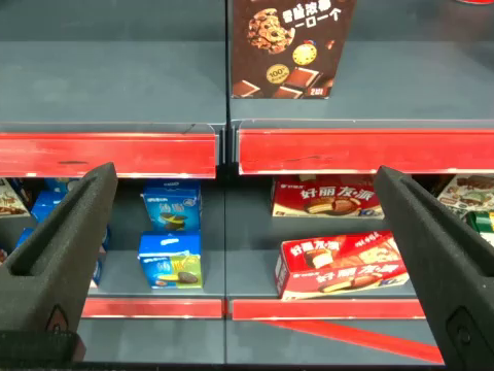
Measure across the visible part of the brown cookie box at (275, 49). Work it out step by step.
Real size ≈ 8.8 cm
Opposite edges: (231, 49), (342, 49)
Size in the image = 342 − 231 = 111 px
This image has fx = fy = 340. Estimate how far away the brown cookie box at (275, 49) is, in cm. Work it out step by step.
Depth = focal length × real size / size in the image = 340 × 8.8 / 111 = 27.0 cm
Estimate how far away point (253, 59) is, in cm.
27.5
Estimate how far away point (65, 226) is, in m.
0.090
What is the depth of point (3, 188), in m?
0.558
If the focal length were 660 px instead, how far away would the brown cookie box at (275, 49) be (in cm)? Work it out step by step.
Depth = focal length × real size / size in the image = 660 × 8.8 / 111 = 52.3 cm
